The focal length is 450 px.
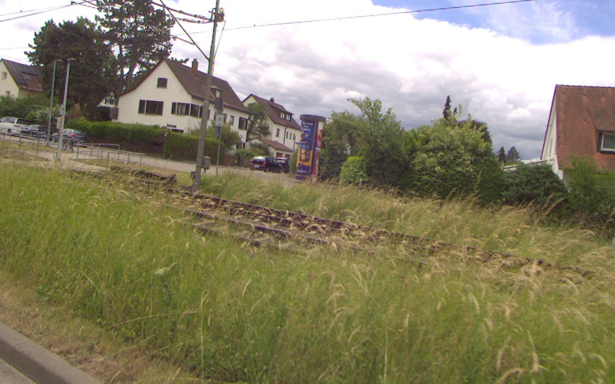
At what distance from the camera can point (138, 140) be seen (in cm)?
4019

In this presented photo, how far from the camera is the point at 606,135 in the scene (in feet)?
81.8

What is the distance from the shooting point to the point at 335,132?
29538mm

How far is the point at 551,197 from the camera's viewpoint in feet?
59.4

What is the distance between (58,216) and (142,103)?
4757cm

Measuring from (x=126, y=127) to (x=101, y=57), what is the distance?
32.6 meters

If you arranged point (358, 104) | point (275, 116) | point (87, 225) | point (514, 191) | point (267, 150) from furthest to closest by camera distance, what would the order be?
1. point (275, 116)
2. point (267, 150)
3. point (358, 104)
4. point (514, 191)
5. point (87, 225)

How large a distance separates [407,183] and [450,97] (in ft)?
155

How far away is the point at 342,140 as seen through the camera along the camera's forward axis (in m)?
30.3

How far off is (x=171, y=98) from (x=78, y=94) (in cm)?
2152

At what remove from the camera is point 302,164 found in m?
27.3

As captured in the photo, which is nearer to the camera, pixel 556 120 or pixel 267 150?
pixel 556 120

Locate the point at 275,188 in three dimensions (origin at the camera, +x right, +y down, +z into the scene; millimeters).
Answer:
(-1340, -163, 18849)

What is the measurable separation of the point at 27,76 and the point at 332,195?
224 feet

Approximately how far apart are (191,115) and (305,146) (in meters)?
23.9

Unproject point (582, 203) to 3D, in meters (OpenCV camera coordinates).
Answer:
(10.89, 0.44, 17.52)

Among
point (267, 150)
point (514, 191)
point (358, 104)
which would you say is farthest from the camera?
point (267, 150)

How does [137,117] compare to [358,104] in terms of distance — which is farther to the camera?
[137,117]

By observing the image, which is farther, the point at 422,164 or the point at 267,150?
the point at 267,150

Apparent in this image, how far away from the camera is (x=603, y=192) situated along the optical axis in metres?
17.4

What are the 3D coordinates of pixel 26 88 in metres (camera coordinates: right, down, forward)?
(-41.01, -14.61, 65.85)

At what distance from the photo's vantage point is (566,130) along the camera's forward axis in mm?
26484

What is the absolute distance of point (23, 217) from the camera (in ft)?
16.7
